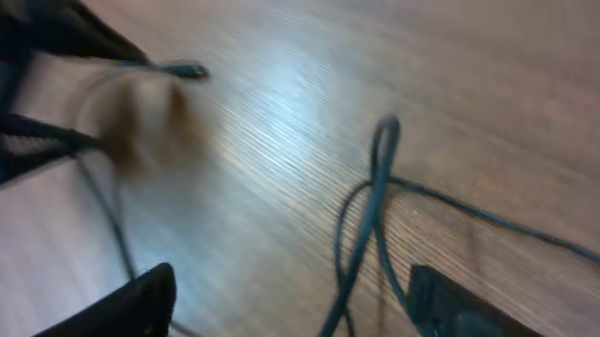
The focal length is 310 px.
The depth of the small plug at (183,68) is 24.5 cm.
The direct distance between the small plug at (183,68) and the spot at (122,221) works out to 13.0 cm.
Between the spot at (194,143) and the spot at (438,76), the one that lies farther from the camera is the spot at (194,143).
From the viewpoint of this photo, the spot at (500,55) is 17.0 cm away.
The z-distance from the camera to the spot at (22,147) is 21.5 cm.
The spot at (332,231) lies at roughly 18.2 cm from the camera.
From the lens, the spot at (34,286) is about 25.3 cm away.
